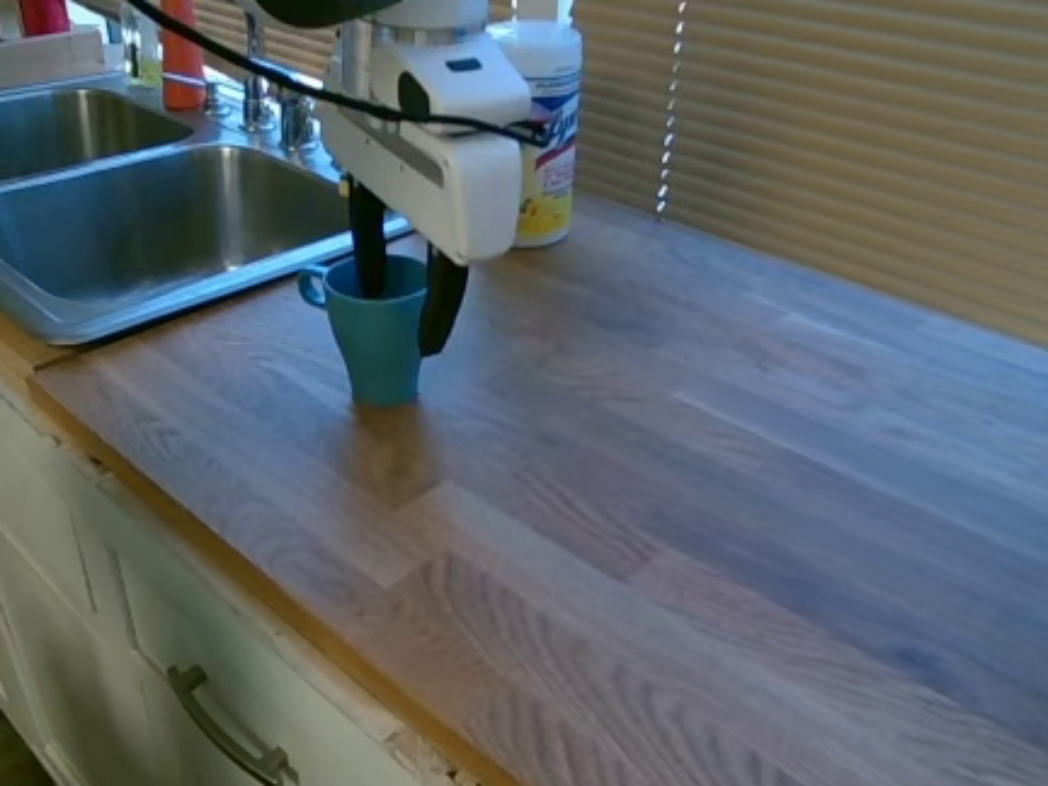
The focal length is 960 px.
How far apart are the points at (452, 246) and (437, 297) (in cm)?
5.7
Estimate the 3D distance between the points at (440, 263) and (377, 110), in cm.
10.0
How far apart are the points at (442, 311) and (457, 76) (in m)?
0.158
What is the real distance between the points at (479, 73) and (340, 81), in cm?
13.9
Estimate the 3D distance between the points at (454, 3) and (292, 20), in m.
0.104
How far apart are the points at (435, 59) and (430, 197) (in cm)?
8.0
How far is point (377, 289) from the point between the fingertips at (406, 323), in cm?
4.1
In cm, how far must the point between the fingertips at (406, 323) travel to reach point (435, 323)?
6.2
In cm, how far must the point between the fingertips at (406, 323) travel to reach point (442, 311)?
6.8
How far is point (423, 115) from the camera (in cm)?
52.8
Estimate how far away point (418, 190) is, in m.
0.585
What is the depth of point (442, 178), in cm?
56.1
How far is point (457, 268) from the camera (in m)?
0.607
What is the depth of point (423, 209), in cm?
58.6
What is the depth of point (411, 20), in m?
0.528
